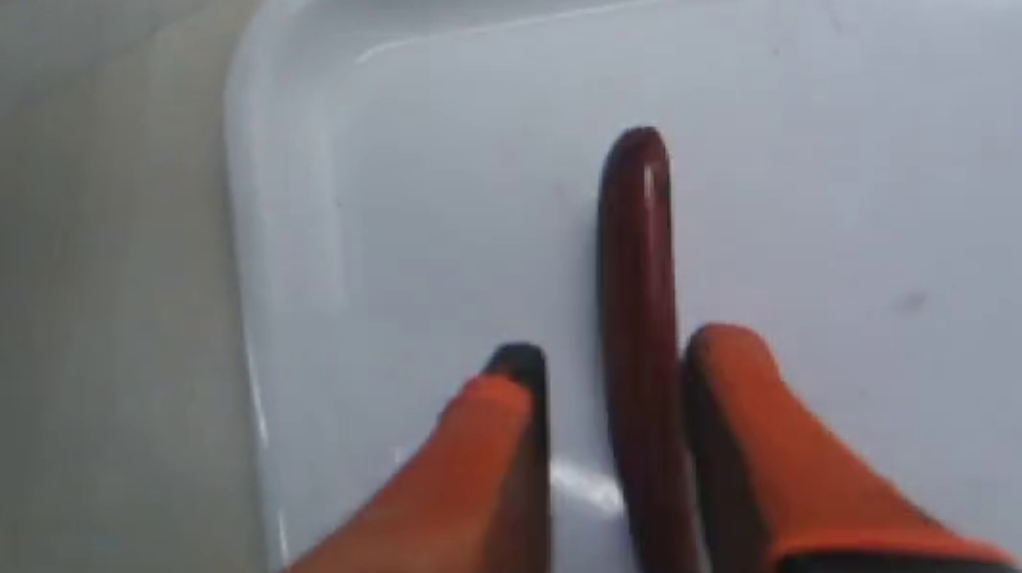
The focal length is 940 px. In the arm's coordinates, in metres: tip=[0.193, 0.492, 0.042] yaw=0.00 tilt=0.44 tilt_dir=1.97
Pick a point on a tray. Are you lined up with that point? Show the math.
Tray: pixel (961, 119)
Spot straight below the gripper: (645, 388)
Offset right in the image ≈ 0.050 m
Offset up in the image ≈ 0.043 m
Image right, in the arm's axes = (cos(yaw), sin(yaw)) = (cos(0.00), sin(0.00)) = (1.000, 0.000)
Image up, in the arm's axes = (-sin(yaw), cos(yaw)) = (0.000, 1.000)
Move = offset right * image right + offset up * image up = 0.050 * (1.000, 0.000) + 0.043 * (0.000, 1.000) = (0.050, 0.043) m
Target = tip + move = (0.193, 0.492) + (0.050, 0.043) = (0.243, 0.535) m
Distance to move = sqrt(0.050^2 + 0.043^2) = 0.066 m
Lined up (within 0.02 m)? 0.066 >= 0.02, so no
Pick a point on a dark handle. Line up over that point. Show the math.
Dark handle: pixel (637, 253)
Spot straight below the gripper: (645, 388)
Offset right in the image ≈ -0.001 m
Offset up in the image ≈ 0.020 m
Image right, in the arm's axes = (cos(yaw), sin(yaw)) = (cos(0.00), sin(0.00)) = (1.000, 0.000)
Image up, in the arm's axes = (-sin(yaw), cos(yaw)) = (0.000, 1.000)
Move = offset right * image right + offset up * image up = -0.001 * (1.000, 0.000) + 0.020 * (0.000, 1.000) = (-0.001, 0.020) m
Target = tip + move = (0.193, 0.492) + (-0.001, 0.020) = (0.192, 0.512) m
Distance to move = sqrt((-0.001)^2 + 0.020^2) = 0.02002 m
Lined up before the move (within 0.02 m)? 0.02002 >= 0.02, so no
